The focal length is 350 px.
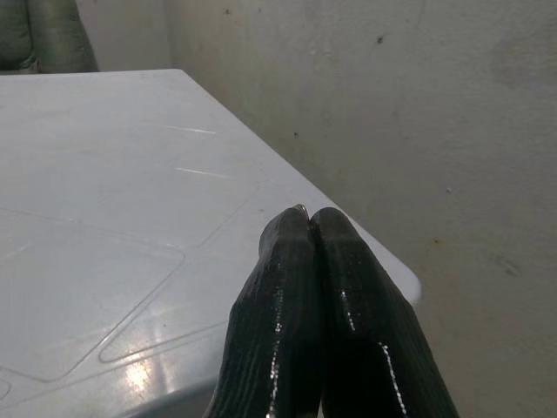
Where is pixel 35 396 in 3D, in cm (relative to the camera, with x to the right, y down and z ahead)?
(-10.3, 8.2, 15.1)

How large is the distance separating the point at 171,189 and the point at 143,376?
0.605ft

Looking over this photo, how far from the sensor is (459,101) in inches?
14.52

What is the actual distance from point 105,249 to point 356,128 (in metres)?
0.41

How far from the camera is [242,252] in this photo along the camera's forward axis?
0.790ft

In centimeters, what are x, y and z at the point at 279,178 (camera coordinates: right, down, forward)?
(0.3, -2.6, 34.7)

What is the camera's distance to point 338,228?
81 millimetres

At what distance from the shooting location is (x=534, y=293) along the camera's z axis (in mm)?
330

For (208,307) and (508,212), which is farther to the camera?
(508,212)

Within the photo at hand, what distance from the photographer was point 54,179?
324 mm

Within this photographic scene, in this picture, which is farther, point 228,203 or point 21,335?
point 228,203

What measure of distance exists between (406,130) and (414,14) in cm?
13.1

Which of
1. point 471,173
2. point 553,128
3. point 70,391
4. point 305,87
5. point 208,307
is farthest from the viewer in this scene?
point 305,87

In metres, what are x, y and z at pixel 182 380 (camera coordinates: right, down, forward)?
(-0.043, 0.080, 0.159)

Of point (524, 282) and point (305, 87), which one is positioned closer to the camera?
point (524, 282)

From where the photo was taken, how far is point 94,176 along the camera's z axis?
332mm

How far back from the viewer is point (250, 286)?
0.07 meters

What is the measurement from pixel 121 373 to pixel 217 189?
0.18m

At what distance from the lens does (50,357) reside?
16.7 centimetres

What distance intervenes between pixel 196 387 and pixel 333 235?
12.2 cm

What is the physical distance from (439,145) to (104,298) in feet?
1.21

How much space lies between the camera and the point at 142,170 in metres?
0.35

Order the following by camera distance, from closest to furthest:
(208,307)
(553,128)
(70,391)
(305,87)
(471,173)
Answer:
(70,391)
(208,307)
(553,128)
(471,173)
(305,87)
